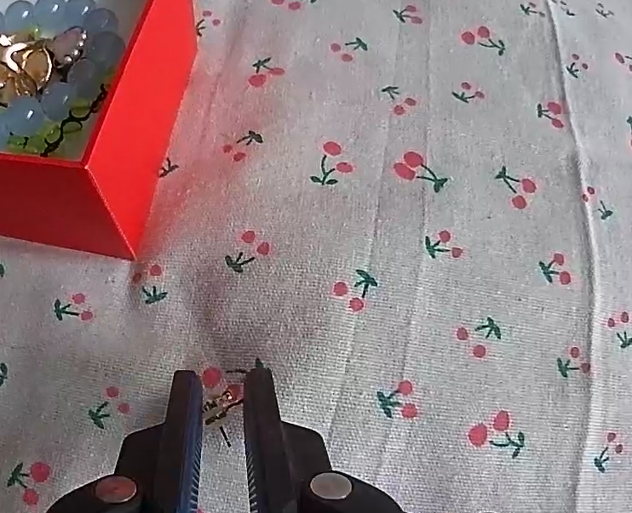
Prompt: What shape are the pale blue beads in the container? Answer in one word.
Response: Round

Prompt: Which is the closer of the two, the spot at <306, 37> or the box at <1, 181>?
Response: box at <1, 181>

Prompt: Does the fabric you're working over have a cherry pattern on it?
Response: Yes, it has cherries.

Prompt: which one closer to camera, the spot at <496, 62> or the spot at <60, 429>?
Response: spot at <60, 429>

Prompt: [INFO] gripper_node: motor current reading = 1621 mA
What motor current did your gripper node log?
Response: 1621 mA

Prompt: In three-dimensional space, how far apart are the spot at <496, 62> and the box at <1, 181> (millimetres)?
Response: 182

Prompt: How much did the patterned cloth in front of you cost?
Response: Can't tell from a photo.

Prompt: How far away from the viewer does the spot at <324, 97> sit (millimetres)?
Response: 180

